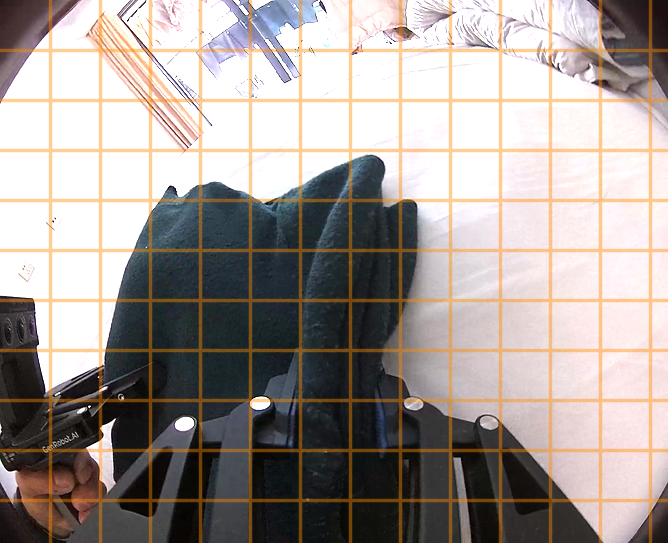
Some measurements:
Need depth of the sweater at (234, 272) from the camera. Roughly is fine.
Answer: 17 cm.
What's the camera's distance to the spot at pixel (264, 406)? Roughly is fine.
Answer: 8 cm.
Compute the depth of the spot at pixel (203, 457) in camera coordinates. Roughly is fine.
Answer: 6 cm.
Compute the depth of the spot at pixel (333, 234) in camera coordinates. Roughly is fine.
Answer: 12 cm.
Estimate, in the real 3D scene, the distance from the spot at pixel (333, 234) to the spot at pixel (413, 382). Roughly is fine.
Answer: 8 cm.
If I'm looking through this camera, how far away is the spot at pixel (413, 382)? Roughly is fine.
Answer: 12 cm.
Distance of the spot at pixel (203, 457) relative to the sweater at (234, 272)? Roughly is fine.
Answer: 13 cm.
